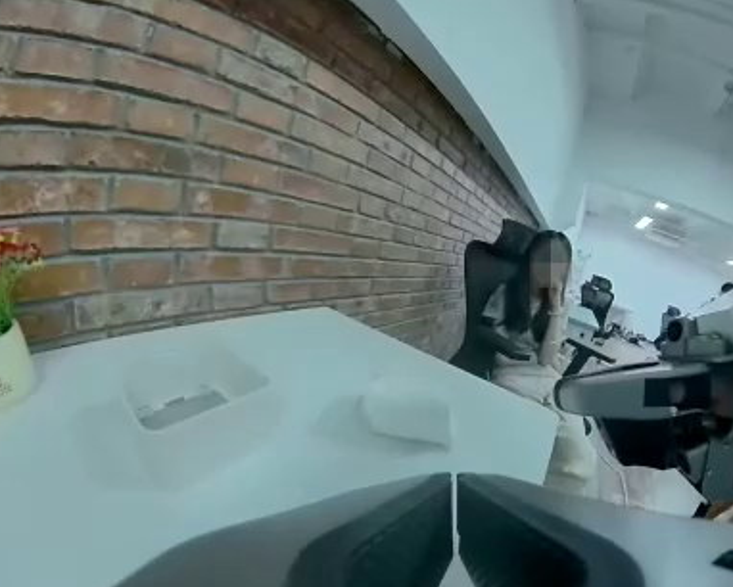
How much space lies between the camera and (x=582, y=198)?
7.721 ft

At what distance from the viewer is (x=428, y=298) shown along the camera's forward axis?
1.24 meters

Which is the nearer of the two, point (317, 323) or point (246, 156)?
point (246, 156)

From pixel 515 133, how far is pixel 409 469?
1352mm

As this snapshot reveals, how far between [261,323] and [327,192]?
33.1 cm

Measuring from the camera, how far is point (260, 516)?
197 mm

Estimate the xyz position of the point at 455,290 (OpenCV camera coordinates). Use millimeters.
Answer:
(452, -21, 1450)

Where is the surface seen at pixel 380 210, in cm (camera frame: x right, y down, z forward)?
(3.6, -24.5, 85.9)

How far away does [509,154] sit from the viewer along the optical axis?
111.2 centimetres

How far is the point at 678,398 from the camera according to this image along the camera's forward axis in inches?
4.04

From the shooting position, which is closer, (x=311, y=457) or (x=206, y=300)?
(x=311, y=457)

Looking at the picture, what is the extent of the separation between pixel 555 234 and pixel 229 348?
104.3cm

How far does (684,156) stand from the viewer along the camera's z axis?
159.7cm

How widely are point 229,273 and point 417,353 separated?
40.0cm

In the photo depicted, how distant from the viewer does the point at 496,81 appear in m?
0.83

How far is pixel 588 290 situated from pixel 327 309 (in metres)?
3.56

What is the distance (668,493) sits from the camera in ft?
2.69

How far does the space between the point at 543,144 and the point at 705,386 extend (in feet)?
6.18

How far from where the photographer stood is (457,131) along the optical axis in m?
1.01

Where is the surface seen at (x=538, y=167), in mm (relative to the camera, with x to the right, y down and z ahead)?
(994, -818, 1524)

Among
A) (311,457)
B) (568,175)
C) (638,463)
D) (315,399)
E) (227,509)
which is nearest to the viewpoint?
(638,463)

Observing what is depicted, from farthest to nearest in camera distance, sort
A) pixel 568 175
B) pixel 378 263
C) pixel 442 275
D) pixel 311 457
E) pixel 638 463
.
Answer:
pixel 568 175, pixel 442 275, pixel 378 263, pixel 311 457, pixel 638 463
